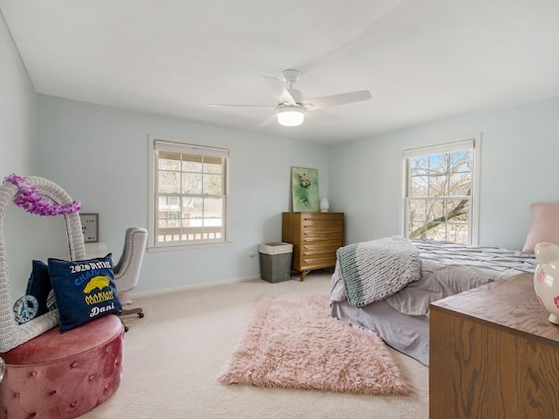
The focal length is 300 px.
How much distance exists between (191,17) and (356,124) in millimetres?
2697

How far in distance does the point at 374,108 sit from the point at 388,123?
0.70 metres

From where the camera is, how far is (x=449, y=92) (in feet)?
9.39

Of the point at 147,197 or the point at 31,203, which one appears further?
the point at 147,197

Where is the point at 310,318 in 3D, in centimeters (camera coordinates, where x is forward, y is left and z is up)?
(291, -30, -107)

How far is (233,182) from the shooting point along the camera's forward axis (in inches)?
173

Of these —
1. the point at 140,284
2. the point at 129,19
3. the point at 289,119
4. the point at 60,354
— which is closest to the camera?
the point at 60,354

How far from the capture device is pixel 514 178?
3.18 metres

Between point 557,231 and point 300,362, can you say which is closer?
point 300,362

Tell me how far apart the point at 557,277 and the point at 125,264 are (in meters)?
2.95

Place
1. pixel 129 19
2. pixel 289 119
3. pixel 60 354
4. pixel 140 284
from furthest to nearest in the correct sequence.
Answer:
pixel 140 284 > pixel 289 119 > pixel 129 19 > pixel 60 354

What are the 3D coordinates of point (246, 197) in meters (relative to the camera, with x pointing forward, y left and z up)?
(4.53, 0.49, 0.19)

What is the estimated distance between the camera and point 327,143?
5.25 m

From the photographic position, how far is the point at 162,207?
393 cm

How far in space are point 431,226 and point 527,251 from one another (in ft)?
4.35

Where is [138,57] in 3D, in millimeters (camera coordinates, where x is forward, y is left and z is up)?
(2320, 1090, 1172)

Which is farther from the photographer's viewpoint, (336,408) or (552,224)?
(552,224)

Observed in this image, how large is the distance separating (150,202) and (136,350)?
75.2 inches

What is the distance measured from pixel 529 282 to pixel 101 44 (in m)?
2.96

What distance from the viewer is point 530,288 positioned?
4.00 feet

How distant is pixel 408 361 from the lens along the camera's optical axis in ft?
7.14

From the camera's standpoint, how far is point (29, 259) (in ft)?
7.44

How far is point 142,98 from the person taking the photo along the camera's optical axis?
3.19 metres
